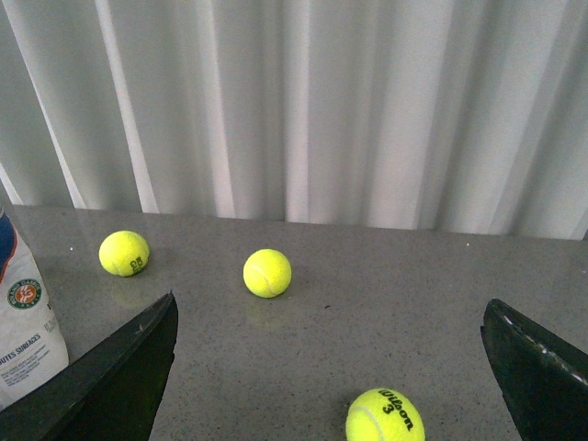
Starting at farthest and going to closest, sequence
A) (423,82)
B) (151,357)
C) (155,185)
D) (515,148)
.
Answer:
1. (155,185)
2. (515,148)
3. (423,82)
4. (151,357)

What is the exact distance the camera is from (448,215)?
0.72 m

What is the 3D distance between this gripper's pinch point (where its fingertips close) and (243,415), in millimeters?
325

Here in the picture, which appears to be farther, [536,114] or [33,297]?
[536,114]

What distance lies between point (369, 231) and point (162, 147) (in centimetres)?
41.6

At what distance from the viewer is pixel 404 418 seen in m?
0.30

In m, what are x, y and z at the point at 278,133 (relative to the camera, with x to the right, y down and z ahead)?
(-0.028, -0.165, 0.663)

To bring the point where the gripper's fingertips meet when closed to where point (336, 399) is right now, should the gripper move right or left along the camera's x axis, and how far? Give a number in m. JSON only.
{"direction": "right", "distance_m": 0.037}

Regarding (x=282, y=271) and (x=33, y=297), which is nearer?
(x=33, y=297)

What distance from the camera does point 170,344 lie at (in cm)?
9.5

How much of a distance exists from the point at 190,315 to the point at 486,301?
0.42 meters

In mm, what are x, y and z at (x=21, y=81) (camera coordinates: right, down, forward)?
(-478, -252, 634)

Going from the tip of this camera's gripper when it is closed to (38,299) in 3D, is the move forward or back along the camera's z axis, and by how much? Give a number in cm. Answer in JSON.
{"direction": "forward", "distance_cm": 24.5}

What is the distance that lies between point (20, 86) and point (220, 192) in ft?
1.29

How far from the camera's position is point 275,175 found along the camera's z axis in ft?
2.33

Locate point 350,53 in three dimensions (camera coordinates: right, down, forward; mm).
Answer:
(88, -270, 574)

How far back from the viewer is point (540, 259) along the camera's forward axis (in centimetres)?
61.9

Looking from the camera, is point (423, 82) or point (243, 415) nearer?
point (243, 415)

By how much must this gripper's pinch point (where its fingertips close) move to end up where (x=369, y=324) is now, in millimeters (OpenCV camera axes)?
(91, 109, 381)

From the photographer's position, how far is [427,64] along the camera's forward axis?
1.791ft

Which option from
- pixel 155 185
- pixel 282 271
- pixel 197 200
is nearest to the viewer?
pixel 282 271

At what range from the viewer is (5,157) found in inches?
27.80

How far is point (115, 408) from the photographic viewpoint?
0.235 ft

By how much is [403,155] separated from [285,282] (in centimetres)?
30.9

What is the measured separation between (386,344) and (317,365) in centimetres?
9.2

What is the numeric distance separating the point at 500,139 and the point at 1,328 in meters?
0.70

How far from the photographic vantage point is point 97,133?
2.258 feet
